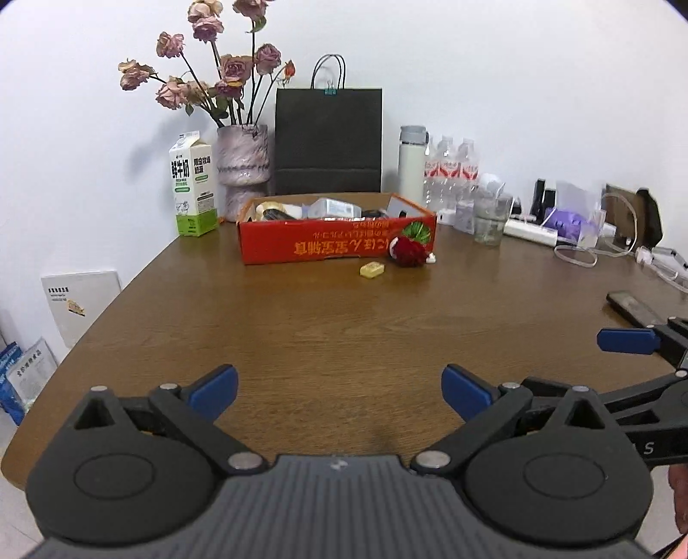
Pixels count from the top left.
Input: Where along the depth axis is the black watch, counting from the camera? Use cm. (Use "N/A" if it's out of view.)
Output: N/A
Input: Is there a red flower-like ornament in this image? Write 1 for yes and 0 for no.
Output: 1
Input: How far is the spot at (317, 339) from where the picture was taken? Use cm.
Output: 33.2
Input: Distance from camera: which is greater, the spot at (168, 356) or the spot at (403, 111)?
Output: spot at (403, 111)
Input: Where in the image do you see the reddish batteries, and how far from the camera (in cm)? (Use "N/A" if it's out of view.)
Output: N/A
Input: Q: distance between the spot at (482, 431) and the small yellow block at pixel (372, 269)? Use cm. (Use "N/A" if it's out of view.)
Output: 40.7
